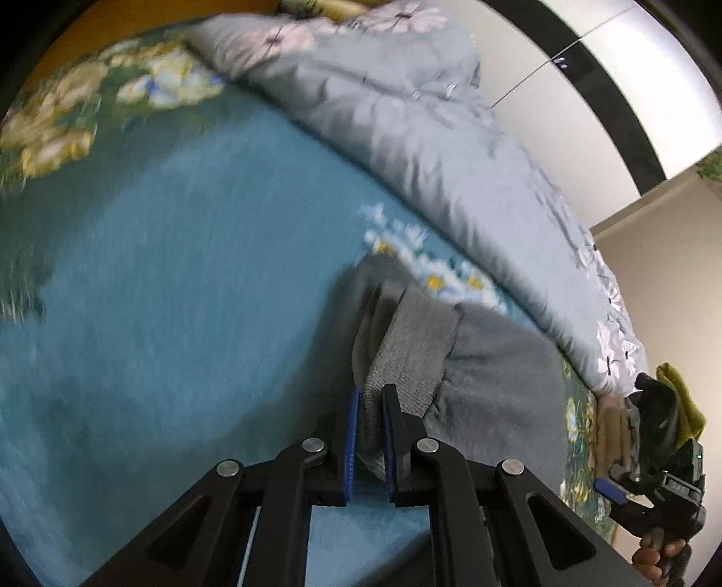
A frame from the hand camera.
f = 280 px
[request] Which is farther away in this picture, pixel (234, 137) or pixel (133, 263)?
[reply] pixel (234, 137)
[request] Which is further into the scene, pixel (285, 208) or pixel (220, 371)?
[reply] pixel (285, 208)
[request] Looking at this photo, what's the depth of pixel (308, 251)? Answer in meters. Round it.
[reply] approx. 0.21m
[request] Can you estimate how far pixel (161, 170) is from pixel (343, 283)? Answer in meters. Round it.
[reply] approx. 0.19m
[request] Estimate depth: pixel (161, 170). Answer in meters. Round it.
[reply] approx. 0.16m
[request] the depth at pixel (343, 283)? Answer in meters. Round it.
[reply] approx. 0.22m
